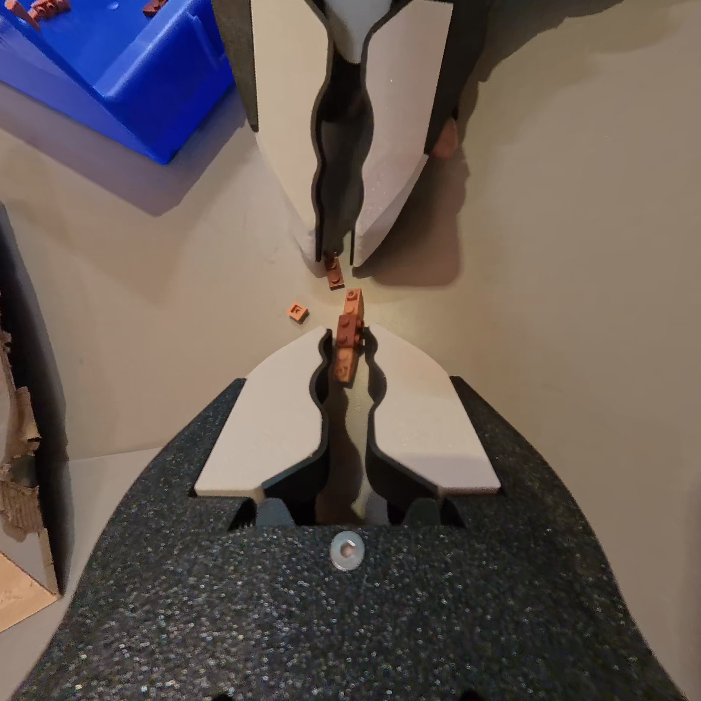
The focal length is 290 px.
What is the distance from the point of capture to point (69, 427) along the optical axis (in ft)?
0.512

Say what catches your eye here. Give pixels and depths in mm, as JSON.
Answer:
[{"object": "grey bench", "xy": [569, 265], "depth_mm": 147}, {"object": "orange square tile", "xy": [298, 312], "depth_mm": 155}, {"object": "blue bin", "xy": [113, 75], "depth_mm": 136}]

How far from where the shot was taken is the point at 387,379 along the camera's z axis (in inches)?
3.70

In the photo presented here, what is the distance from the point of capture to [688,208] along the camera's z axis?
0.480ft

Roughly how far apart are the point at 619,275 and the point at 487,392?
8.7 centimetres

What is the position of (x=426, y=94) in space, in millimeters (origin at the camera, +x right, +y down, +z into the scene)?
(28, -93, 107)

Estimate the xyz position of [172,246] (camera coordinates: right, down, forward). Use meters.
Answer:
(-0.106, -0.062, 0.175)

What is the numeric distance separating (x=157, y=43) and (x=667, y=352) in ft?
0.906

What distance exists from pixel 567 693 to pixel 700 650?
0.145 metres

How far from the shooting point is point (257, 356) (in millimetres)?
154

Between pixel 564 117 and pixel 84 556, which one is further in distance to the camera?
pixel 564 117

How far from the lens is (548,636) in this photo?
1.60 inches

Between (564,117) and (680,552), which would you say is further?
(564,117)

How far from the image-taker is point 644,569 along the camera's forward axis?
117 mm

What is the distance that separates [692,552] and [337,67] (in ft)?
0.841

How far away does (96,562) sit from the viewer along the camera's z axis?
52 mm

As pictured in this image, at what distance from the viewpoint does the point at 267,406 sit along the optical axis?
83 millimetres

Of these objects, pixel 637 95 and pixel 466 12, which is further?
pixel 637 95
